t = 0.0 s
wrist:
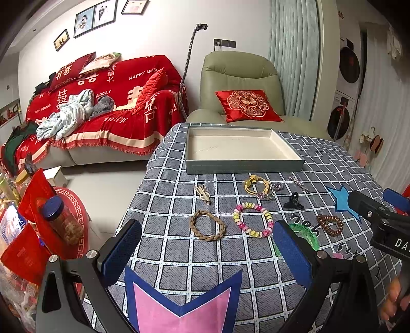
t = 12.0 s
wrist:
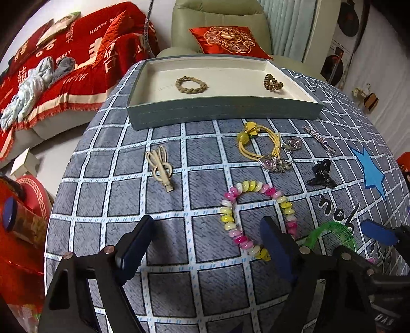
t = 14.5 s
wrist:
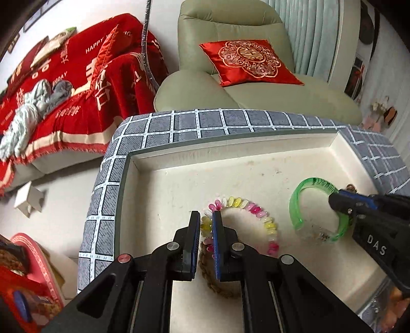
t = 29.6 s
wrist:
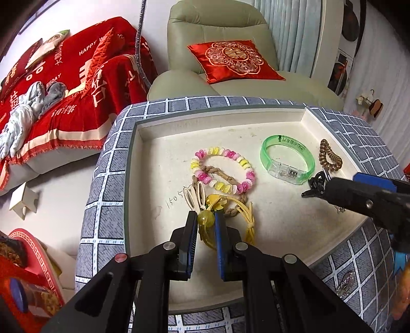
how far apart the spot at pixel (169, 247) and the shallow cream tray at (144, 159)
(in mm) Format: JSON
{"estimate_mm": 134}
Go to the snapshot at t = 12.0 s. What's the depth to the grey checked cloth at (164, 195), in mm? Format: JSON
{"estimate_mm": 131}
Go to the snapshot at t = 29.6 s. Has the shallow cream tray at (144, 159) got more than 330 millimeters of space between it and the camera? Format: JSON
{"estimate": false}
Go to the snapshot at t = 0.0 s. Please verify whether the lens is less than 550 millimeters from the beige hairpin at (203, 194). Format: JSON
{"estimate": true}
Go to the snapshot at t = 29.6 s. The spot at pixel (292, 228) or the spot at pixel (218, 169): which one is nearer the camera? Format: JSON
{"estimate": "spot at pixel (292, 228)"}
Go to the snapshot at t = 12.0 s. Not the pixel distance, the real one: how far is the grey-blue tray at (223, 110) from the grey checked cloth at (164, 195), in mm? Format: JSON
{"estimate_mm": 117}
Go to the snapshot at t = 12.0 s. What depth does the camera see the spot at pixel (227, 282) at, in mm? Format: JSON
{"estimate_mm": 95}
